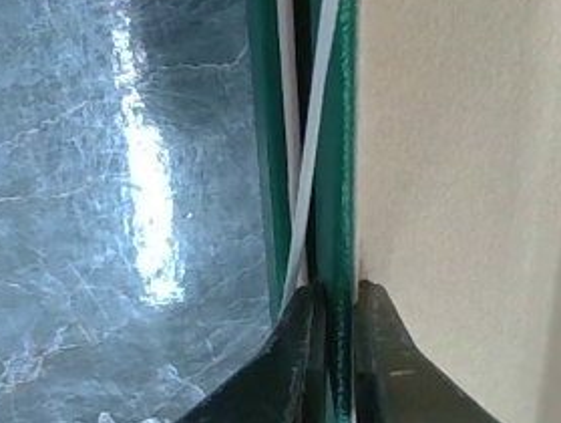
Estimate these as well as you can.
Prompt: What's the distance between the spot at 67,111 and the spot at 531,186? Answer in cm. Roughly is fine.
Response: 12cm

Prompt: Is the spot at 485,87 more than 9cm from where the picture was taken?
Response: yes

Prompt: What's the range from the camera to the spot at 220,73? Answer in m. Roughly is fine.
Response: 0.20m

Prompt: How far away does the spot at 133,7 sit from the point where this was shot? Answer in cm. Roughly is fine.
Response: 19cm

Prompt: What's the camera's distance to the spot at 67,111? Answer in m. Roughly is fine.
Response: 0.20m

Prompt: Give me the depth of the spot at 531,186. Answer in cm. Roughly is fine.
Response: 14cm

